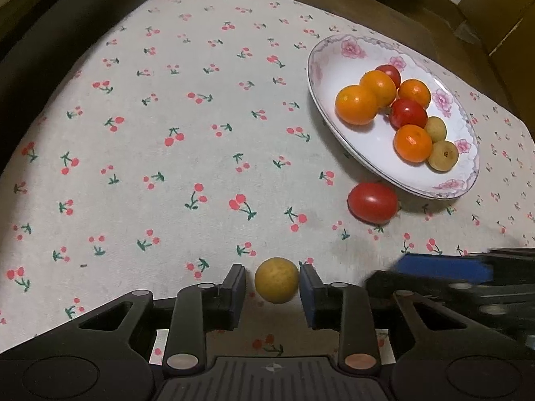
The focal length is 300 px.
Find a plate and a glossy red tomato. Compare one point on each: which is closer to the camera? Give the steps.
Plate: pixel (324, 51), depth ≈ 24.6 cm
Glossy red tomato: pixel (373, 203), depth ≈ 19.9 cm
Depths: 19.9 < 24.6
Closer: glossy red tomato
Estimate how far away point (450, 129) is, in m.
0.27
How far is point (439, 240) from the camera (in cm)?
22.9
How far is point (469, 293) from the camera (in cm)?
9.8
